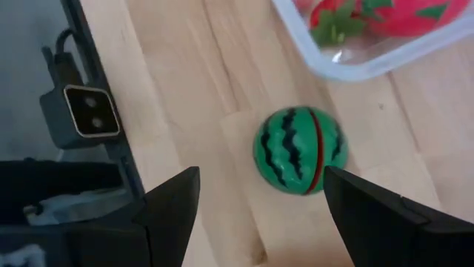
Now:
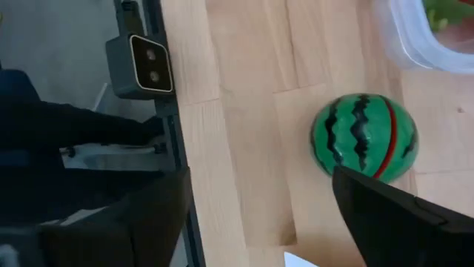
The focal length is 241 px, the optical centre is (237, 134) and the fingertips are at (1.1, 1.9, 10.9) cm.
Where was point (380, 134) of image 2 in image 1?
[309, 143]
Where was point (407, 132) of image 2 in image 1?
[333, 136]
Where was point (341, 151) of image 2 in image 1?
[281, 164]
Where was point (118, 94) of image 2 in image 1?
[61, 146]
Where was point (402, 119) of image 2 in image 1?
[326, 124]
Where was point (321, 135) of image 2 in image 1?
[259, 152]
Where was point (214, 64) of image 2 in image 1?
[158, 100]
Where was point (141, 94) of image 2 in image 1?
[84, 142]
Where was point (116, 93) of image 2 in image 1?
[58, 146]
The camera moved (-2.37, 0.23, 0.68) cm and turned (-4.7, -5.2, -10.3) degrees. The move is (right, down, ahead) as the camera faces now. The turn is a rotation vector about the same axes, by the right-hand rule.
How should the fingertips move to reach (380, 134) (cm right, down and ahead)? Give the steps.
Same point in image 1: (309, 143)
Lens distortion: small
Corrected for the turn = (309, 143) rotated by (4.7, 5.2, 10.3) degrees = (332, 138)
Disparity in x = 332 − 380 = -48 px
Pixels from centre = 332 − 237 = 95 px
Depth = (focal length × move right − pixels from centre × move ahead) / disparity = (241 × (-2.37) − 95 × 0.68) / (-48) = (-571.17 − 64.6) / (-48) = -635.77 / (-48) = 13.2 cm
Right of the camera = (x − centre x) × depth / focal length = (380 − 237) × 13.2 / 241 = 7.8 cm
Down from the camera = (y − centre y) × depth / focal length = (134 − 134) × 13.2 / 241 = 0.0 cm
From the fingertips = (right, down, depth) − fingertips = (7.8, 0.0, 13.2) − (1.1, 1.9, 10.9) = (6.7, -1.9, 2.3) cm
Would closing now pinch that exact spot? no
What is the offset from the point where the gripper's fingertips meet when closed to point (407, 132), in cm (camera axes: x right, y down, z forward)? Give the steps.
Same point in image 1: (333, 136)
Lens distortion: small
Corrected for the turn = (333, 136) rotated by (4.7, 5.2, 10.3) degrees = (359, 136)
Disparity in x = 359 − 407 = -48 px
Pixels from centre = 359 − 237 = 122 px
Depth = (focal length × move right − pixels from centre × move ahead) / disparity = (241 × (-2.37) − 122 × 0.68) / (-48) = (-571.17 − 82.96) / (-48) = -654.13 / (-48) = 13.6 cm
Right of the camera = (x − centre x) × depth / focal length = (407 − 237) × 13.6 / 241 = 9.6 cm
Down from the camera = (y − centre y) × depth / focal length = (132 − 134) × 13.6 / 241 = -0.1 cm
From the fingertips = (right, down, depth) − fingertips = (9.6, -0.1, 13.6) − (1.1, 1.9, 10.9) = (8.5, -2.0, 2.7) cm
Would closing now pinch that exact spot? no
